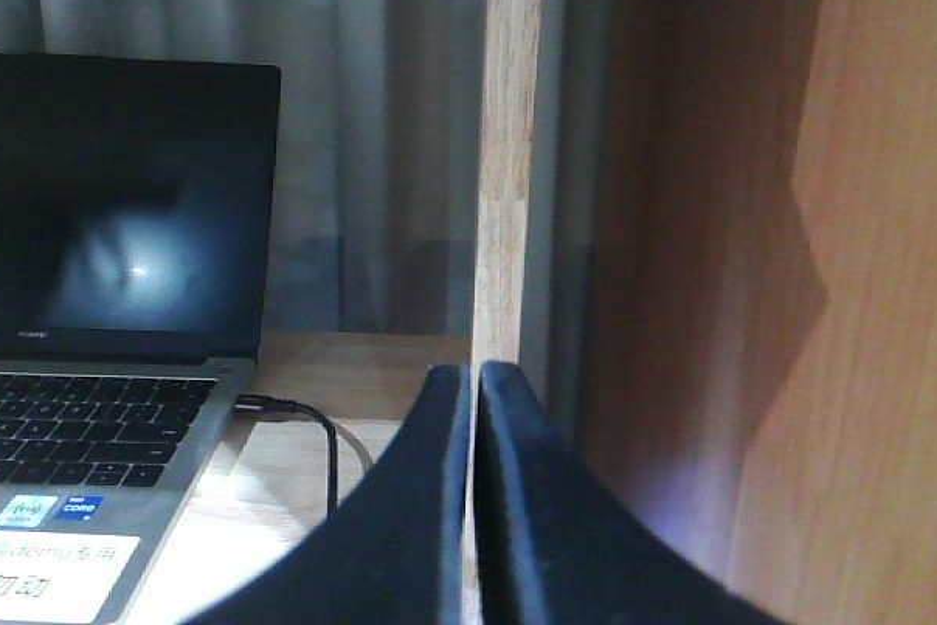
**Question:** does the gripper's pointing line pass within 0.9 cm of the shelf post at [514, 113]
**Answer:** nope

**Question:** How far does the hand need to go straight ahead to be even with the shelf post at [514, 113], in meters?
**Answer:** That'd be 0.155 m.

